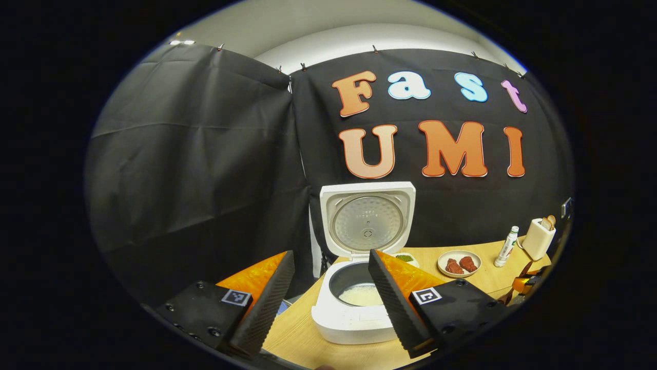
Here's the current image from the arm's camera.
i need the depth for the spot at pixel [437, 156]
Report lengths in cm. 65.2 centimetres or so.
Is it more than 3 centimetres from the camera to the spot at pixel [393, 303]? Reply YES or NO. YES
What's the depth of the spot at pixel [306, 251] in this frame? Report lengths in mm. 1121 millimetres, roughly.
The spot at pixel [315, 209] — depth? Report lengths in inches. 45.6 inches from the camera.
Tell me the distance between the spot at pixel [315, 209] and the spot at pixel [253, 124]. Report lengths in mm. Roughly 759 millimetres.
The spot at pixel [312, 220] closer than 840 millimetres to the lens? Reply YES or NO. NO
